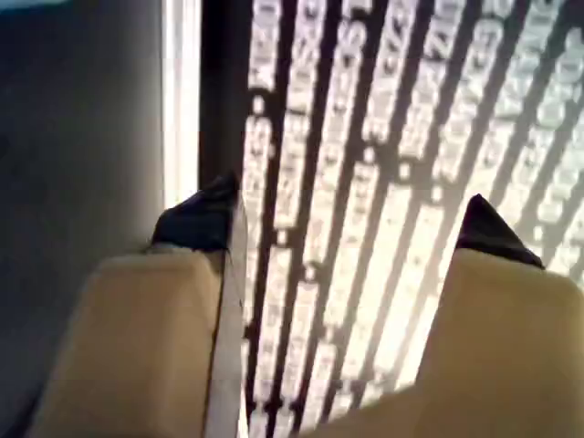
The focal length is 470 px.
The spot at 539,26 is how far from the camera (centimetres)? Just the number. 44.4
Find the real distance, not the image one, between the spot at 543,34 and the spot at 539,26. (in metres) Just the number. 0.008
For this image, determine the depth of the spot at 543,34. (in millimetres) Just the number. 447
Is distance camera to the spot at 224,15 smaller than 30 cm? no
